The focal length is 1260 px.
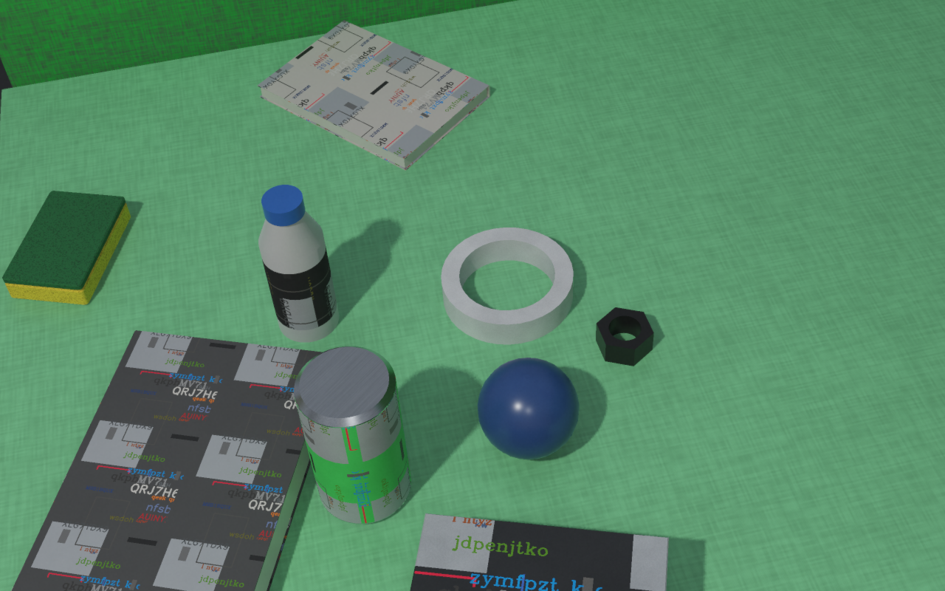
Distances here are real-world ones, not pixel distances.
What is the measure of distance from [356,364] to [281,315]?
0.177m

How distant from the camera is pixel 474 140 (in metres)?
1.142

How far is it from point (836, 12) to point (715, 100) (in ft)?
0.610

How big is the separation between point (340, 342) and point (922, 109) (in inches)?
22.46

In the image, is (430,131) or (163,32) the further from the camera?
(163,32)

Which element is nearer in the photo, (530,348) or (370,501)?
(370,501)

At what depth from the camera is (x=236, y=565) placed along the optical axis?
82.7 centimetres

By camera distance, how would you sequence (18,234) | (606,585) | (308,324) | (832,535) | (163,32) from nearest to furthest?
(606,585), (832,535), (308,324), (18,234), (163,32)

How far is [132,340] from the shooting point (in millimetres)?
962

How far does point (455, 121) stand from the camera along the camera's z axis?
1.156m

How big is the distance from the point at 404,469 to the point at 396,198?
12.17 inches

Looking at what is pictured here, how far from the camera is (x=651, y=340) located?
0.959m

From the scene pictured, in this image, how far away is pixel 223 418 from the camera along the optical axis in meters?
0.908

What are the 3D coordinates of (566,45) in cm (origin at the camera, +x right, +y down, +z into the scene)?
(9.2, -24.4, 122.9)

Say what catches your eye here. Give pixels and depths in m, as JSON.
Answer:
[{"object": "bottle", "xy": [297, 267], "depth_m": 0.928}, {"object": "book", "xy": [374, 94], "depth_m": 1.171}]

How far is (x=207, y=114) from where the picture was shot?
3.890ft

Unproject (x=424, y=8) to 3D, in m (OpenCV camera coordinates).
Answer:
(-0.052, -0.311, 1.366)

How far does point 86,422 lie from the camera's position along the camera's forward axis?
37.38 inches
